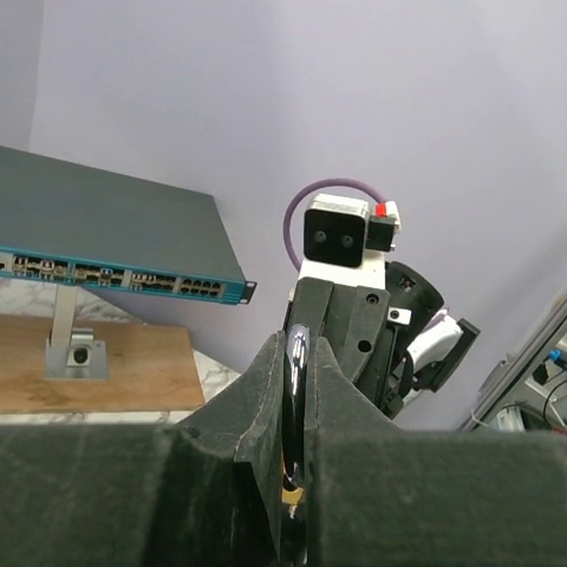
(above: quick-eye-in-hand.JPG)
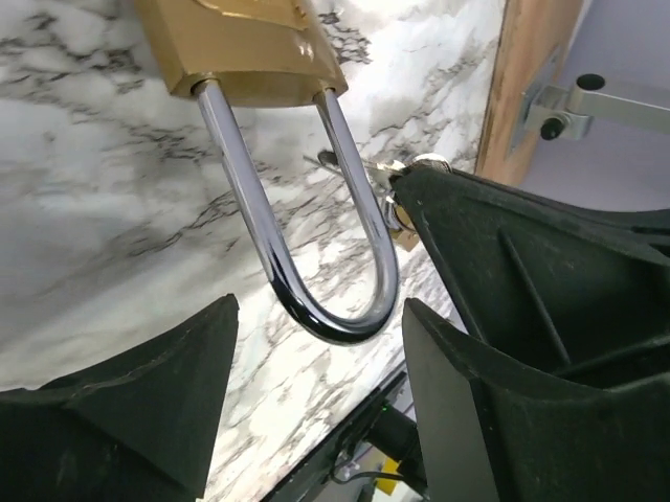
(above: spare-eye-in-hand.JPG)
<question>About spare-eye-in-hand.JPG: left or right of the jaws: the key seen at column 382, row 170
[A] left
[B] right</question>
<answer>B</answer>
